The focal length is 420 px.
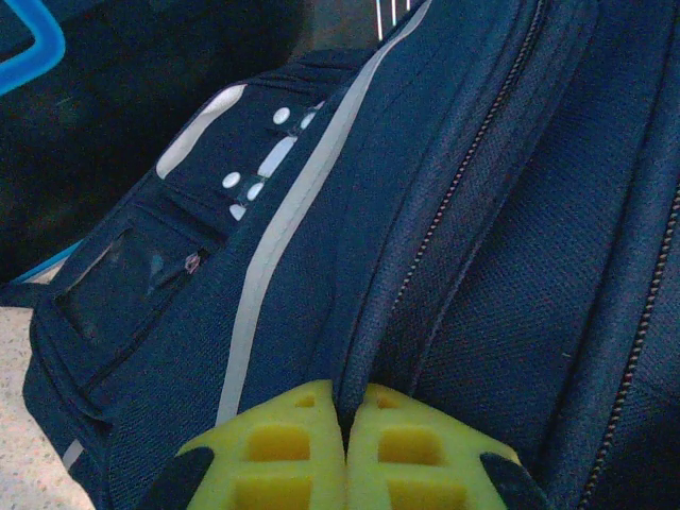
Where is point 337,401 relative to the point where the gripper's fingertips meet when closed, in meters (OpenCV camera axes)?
(-0.002, -0.006, -0.014)

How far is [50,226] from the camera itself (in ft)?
1.265

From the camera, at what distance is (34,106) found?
308mm

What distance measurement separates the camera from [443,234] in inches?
3.28

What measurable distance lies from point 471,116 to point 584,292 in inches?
1.62

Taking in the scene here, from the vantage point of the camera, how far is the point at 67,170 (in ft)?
1.167

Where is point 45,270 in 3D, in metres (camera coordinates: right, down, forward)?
(-0.286, 0.015, 0.397)

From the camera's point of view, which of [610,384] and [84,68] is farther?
[84,68]

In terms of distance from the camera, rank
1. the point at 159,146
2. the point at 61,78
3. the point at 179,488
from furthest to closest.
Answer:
the point at 159,146 > the point at 61,78 > the point at 179,488

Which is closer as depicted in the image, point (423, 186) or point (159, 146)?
point (423, 186)

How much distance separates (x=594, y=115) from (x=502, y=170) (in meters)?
0.028

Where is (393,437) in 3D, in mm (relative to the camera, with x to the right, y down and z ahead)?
(9, 31, 70)

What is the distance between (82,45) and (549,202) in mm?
341

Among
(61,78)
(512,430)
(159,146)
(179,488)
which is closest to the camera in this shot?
(179,488)

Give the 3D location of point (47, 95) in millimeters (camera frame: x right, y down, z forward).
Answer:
(-219, -119, 306)

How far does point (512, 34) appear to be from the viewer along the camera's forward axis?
0.084 m

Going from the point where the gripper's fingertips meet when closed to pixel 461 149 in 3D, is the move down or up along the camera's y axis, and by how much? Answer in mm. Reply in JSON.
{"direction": "up", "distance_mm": 55}

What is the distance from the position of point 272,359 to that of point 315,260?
0.032 meters

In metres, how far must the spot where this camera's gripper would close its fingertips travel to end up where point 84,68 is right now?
0.336

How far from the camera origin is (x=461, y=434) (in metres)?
0.068

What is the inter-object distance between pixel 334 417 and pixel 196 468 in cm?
2.4

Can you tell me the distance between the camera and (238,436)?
0.067 metres

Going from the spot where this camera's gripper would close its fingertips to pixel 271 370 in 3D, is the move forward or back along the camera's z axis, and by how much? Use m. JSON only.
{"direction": "forward", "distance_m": 0.028}

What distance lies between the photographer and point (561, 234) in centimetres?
8.4

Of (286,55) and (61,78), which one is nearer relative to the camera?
(61,78)

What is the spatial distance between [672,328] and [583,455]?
0.091ft

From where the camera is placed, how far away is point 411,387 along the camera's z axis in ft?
0.281
